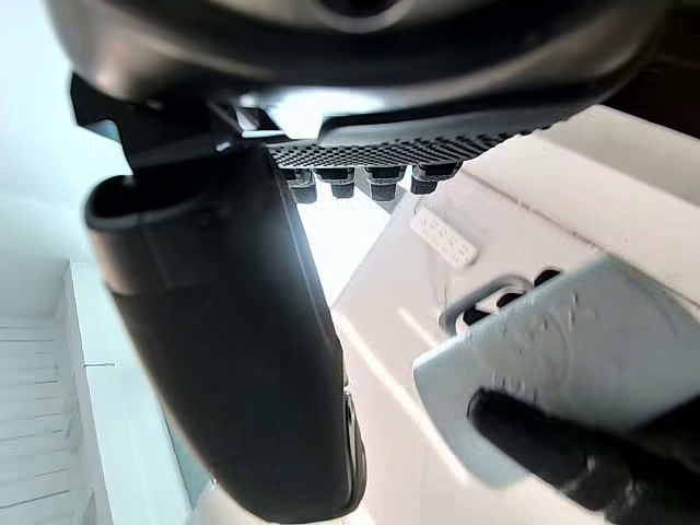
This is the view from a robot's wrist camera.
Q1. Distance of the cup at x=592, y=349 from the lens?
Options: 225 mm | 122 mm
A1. 122 mm

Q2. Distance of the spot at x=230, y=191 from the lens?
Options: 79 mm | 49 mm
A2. 49 mm

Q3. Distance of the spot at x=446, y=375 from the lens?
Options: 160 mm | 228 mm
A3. 160 mm

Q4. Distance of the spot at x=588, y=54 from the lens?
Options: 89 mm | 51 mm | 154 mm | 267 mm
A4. 51 mm

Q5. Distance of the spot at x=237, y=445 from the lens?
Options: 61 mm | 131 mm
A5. 61 mm

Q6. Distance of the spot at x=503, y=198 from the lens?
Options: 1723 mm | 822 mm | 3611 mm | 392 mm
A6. 822 mm

